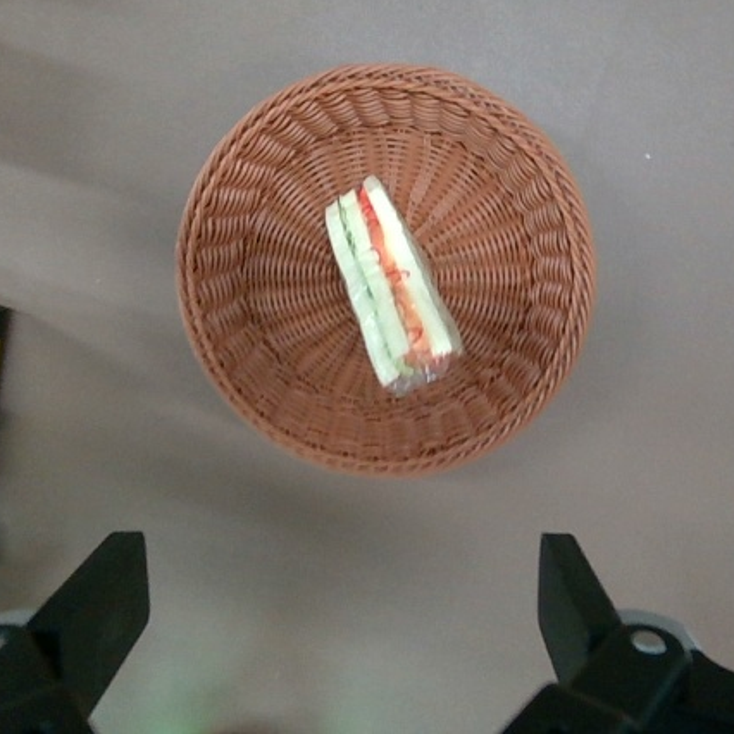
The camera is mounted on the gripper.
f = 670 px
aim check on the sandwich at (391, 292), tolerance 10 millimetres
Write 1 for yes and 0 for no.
0

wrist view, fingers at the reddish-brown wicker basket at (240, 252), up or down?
Up, in its own frame.

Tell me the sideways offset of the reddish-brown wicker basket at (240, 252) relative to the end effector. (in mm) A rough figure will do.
Roughly 106 millimetres to the left.

